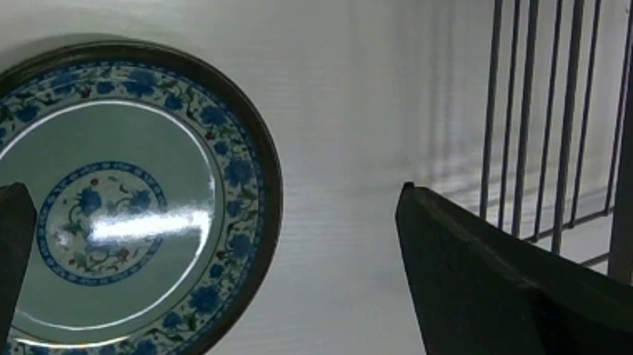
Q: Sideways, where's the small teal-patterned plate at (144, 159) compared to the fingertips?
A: left by 32 mm
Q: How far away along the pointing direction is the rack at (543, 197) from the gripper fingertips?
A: 129 mm
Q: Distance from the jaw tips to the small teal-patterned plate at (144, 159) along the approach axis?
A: 77 mm
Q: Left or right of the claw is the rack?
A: right
